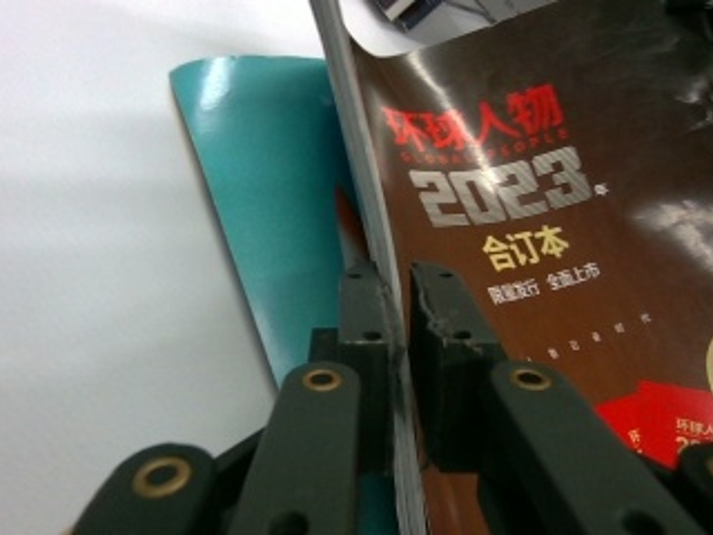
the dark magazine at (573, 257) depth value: 18.4cm
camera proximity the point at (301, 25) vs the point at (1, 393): the point at (1, 393)
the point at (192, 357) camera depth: 11.2cm
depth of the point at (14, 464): 8.6cm
